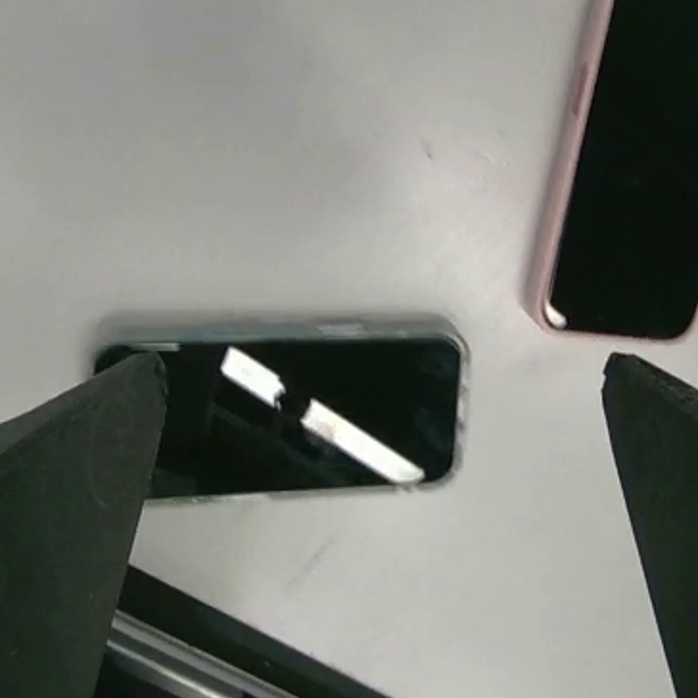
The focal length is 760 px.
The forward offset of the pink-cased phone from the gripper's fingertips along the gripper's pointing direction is 108 mm.
